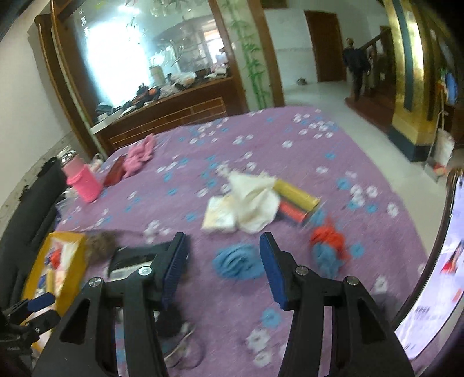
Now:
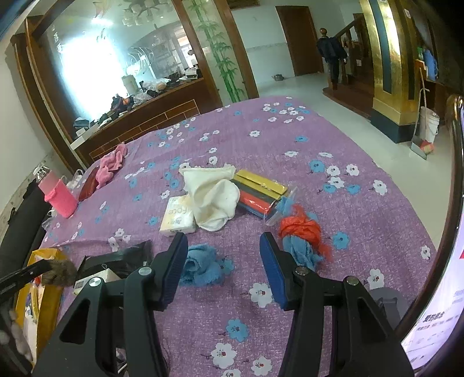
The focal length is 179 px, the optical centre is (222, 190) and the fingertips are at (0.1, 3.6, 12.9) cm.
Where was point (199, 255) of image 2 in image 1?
[247, 253]
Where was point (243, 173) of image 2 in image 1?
[280, 183]
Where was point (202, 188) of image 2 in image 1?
[250, 194]
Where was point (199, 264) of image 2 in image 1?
[248, 260]
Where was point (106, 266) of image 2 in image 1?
[146, 259]
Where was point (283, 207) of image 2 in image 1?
[317, 218]
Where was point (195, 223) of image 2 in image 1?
[236, 224]
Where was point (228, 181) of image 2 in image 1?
[271, 190]
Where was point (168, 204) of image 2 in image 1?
[210, 203]
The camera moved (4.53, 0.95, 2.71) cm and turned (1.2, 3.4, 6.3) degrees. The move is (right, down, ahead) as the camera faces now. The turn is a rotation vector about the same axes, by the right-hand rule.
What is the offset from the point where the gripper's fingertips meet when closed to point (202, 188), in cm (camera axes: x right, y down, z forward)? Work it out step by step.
In image 1: (250, 194)
Lens distortion: small
Without the rotation = (250, 194) rotated by (-1.2, -3.4, -6.3) degrees = (240, 195)
Parallax in x = 240 - 202 = 38 px
Pixels from centre = 240 - 222 = 18 px
Depth = (focal length · move right - pixels from centre · move ahead) / parallax = (179 · 4.53 - 18 · 2.71) / 38 = (810.87 - 48.78) / 38 = 762.09 / 38 = 20.1 cm
Right of the camera = (x - centre x) · depth / focal length = (202 - 222) · 20.1 / 179 = -2.2 cm
Down from the camera = (y - centre y) · depth / focal length = (188 - 190) · 20.1 / 179 = -0.2 cm
From the fingertips = (right, down, depth) - fingertips = (-2.2, -0.2, 20.1) - (0.1, 3.6, 12.9) = (-2.3, -3.8, 7.2) cm
Would the fingertips close on that exact spot? no
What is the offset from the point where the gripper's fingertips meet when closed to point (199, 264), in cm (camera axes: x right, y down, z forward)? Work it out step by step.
In image 1: (248, 260)
Lens distortion: too large to triangulate
Depth by eye ≈ 15.2 cm
Right of the camera ≈ -2.1 cm
Down from the camera ≈ 6.7 cm
From the fingertips = (right, down, depth) - fingertips = (-2.1, 6.7, 15.2) - (0.1, 3.6, 12.9) = (-2.2, 3.1, 2.3) cm
Would the fingertips close on that exact spot? no
